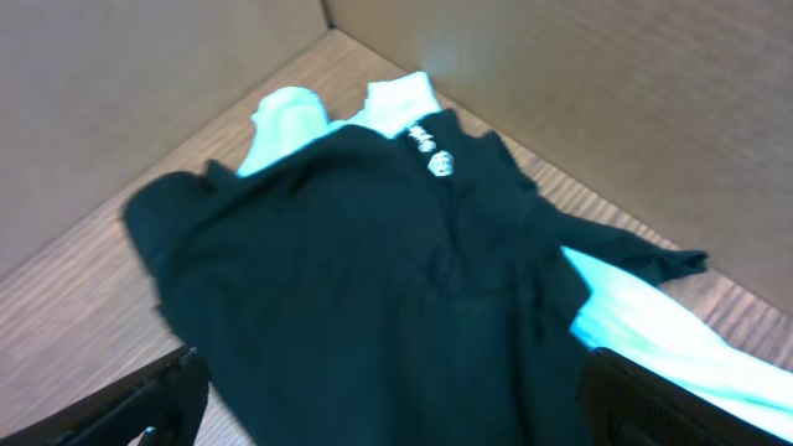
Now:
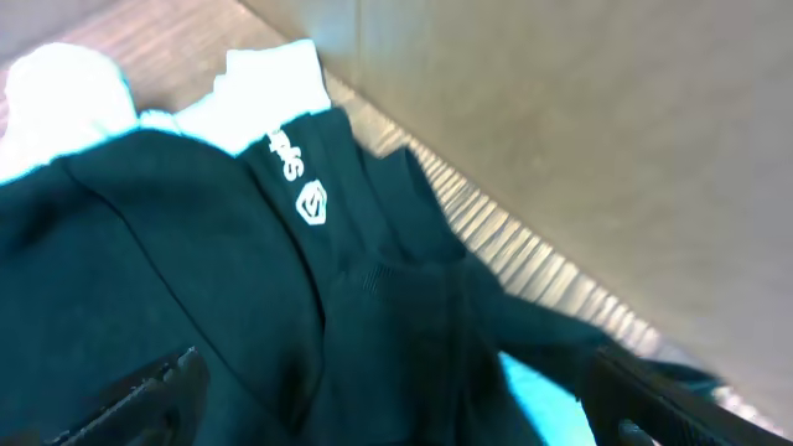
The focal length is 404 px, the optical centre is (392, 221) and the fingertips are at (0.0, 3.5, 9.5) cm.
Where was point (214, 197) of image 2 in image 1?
[388, 163]
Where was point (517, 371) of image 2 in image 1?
[572, 252]
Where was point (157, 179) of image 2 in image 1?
[361, 151]
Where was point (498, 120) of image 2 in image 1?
[550, 107]
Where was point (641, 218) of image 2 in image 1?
[648, 158]
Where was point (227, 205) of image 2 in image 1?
[395, 167]
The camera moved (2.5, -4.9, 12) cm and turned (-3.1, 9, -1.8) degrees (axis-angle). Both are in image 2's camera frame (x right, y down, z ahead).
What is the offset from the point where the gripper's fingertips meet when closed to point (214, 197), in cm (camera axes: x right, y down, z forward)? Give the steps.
In image 1: (388, 163)
Lens distortion: small
Without the rotation = (388, 163) rotated by (3.1, -9, 1.8) degrees = (326, 138)
Disparity in x = 326 - 214 = 112 px
Pixels from centre = 326 - 392 = -66 px
Depth = (focal length · move right - pixels from centre · move ahead) / disparity = (404 · 2.5 - (-66) · 12) / 112 = (1010 - (-792)) / 112 = 1802 / 112 = 16.1 cm
Right of the camera = (x - centre x) · depth / focal length = (214 - 392) · 16.1 / 404 = -7.1 cm
Down from the camera = (y - centre y) · depth / focal length = (197 - 221) · 16.1 / 404 = -1.0 cm
Offset = (right, down, depth) - fingertips = (-7.1, -1.0, 16.1) - (0.0, 3.5, 9.5) = (-7.1, -4.5, 6.6) cm
Would closing now pinch that exact spot? no
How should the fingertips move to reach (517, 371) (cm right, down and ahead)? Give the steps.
In image 1: (572, 252)
Lens distortion: small
Without the rotation = (572, 252) rotated by (3.1, -9, 1.8) degrees = (499, 233)
Disparity in y = 233 - 371 = -138 px
Pixels from centre = 233 - 221 = 12 px
Depth = (focal length · move down - pixels from centre · move ahead) / disparity = (404 · (-4.9) - 12 · 12) / (-138) = (-1979.6 - 144) / (-138) = -2123.6 / (-138) = 15.4 cm
Right of the camera = (x - centre x) · depth / focal length = (517 - 392) · 15.4 / 404 = 4.8 cm
Down from the camera = (y - centre y) · depth / focal length = (371 - 221) · 15.4 / 404 = 5.7 cm
Offset = (right, down, depth) - fingertips = (4.8, 5.7, 15.4) - (0.0, 3.5, 9.5) = (4.8, 2.2, 5.9) cm
Would closing now pinch that exact spot? no
